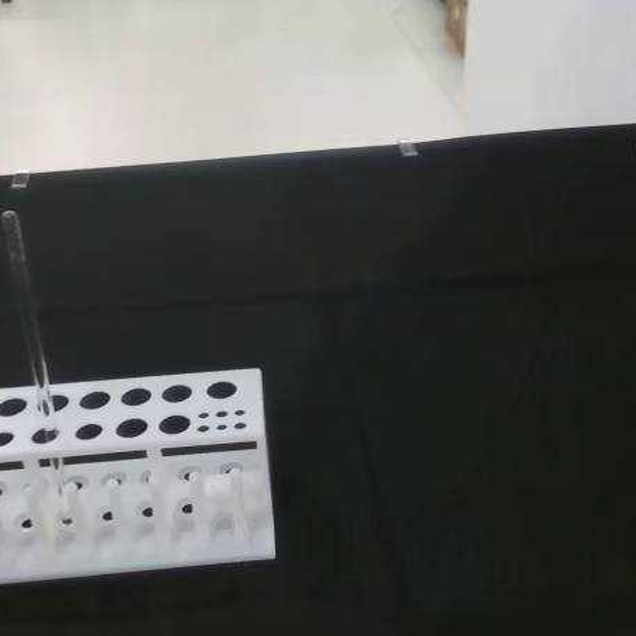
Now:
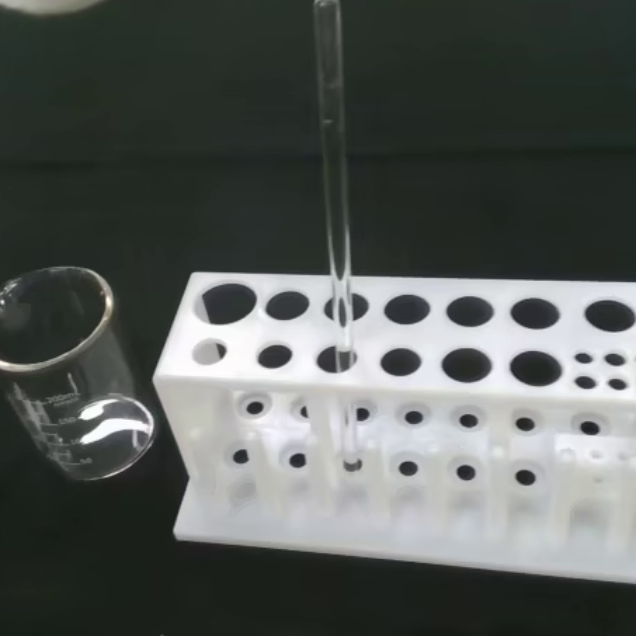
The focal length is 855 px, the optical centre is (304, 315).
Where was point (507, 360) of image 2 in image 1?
[157, 422]
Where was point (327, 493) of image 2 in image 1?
[48, 538]
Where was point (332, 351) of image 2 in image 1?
[42, 431]
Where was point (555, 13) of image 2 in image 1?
[223, 206]
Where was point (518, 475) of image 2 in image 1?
[184, 508]
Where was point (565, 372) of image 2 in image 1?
[191, 424]
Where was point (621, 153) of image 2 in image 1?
[262, 299]
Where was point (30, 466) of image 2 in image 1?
out of view
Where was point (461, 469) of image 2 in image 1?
[145, 511]
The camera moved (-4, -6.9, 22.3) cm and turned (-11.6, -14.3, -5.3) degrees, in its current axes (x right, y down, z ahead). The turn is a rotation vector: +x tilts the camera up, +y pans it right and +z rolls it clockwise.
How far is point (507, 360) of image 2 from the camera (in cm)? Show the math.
Same point in image 1: (157, 422)
Lens distortion: small
Corrected for the turn = (157, 422) rotated by (11.6, 14.3, 5.3) degrees = (371, 243)
Parallax in x = 371 - 507 = -136 px
Pixels from centre = 371 - 304 = 67 px
Depth = (focal length × move right - pixels from centre × move ahead) / parallax = (855 × (-4) - 67 × 22.3) / (-136) = (-3420 - 1494.1) / (-136) = -4914.1 / (-136) = 36.1 cm
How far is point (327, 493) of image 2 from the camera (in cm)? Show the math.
Same point in image 1: (48, 538)
Lens distortion: small
Corrected for the turn = (48, 538) rotated by (11.6, 14.3, 5.3) degrees = (263, 341)
Parallax in y = 341 - 493 = -152 px
Pixels from centre = 341 - 315 = 26 px
Depth = (focal length × move down - pixels from centre × move ahead) / parallax = (855 × (-6.9) - 26 × 22.3) / (-152) = (-5899.5 - 579.8) / (-152) = -6479.3 / (-152) = 42.6 cm
